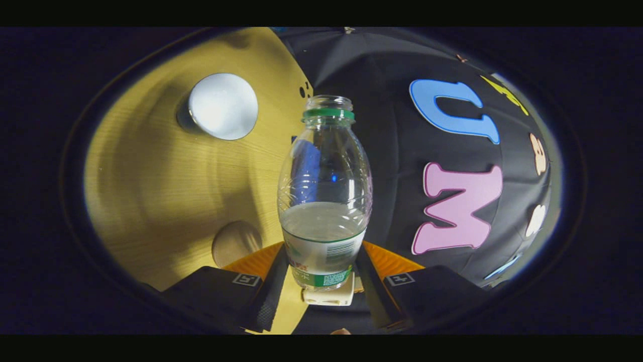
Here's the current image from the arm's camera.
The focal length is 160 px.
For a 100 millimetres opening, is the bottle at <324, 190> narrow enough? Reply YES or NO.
YES

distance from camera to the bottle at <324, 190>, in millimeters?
90

